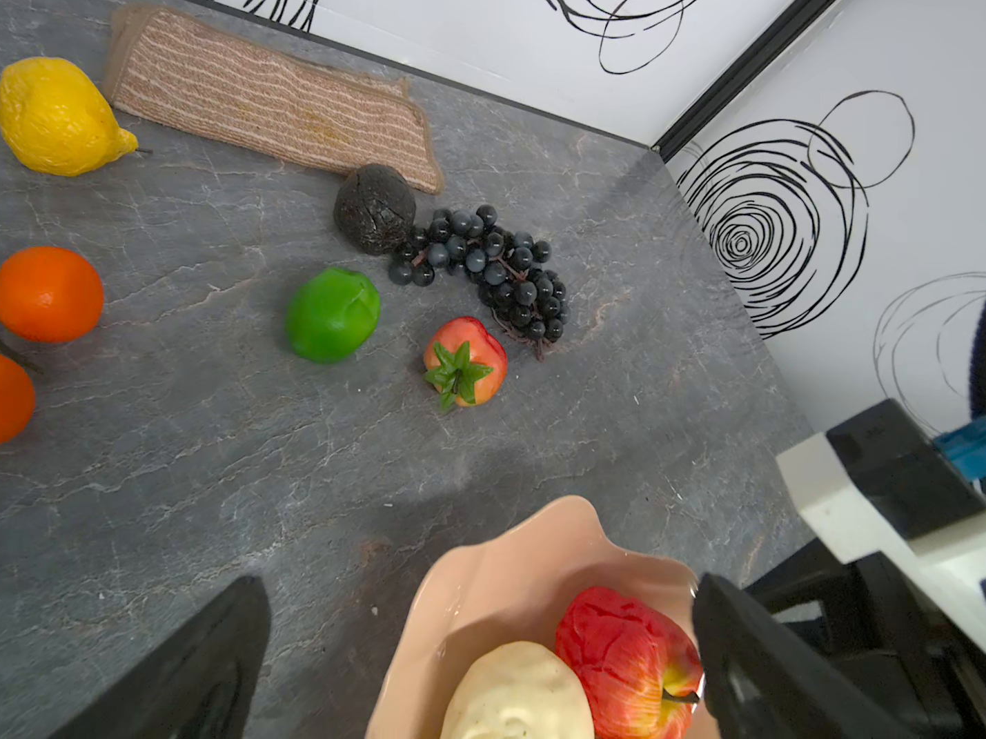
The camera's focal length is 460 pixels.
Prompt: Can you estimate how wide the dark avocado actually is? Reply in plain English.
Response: It measures about 58 mm.

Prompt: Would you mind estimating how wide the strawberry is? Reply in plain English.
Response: About 53 mm.

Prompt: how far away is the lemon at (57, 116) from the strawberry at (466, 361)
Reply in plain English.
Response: 251 mm

